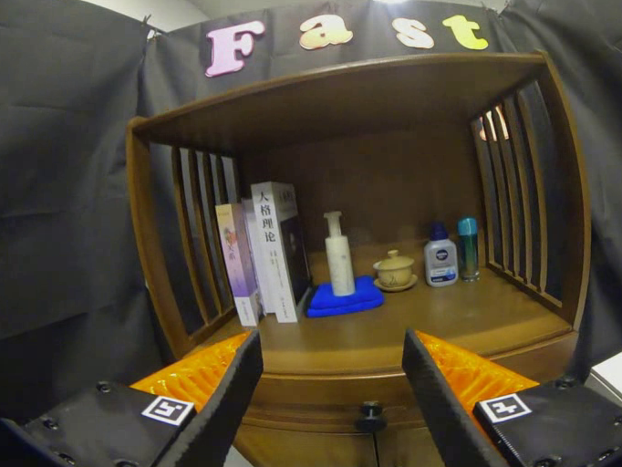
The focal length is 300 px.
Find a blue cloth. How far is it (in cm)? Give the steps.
Location: (326, 304)
Opposite edges: (309, 303), (378, 290)
Apparent size = sqrt((378 - 309)^2 + (303 - 290)^2) = 70 px
Actual size ≈ 12.0 cm
Distance = focal length * actual size / apparent size = 300 * 12.0 / 70 = 51.4 cm
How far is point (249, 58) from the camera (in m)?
1.046
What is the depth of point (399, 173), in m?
0.621
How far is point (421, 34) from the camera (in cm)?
103.8
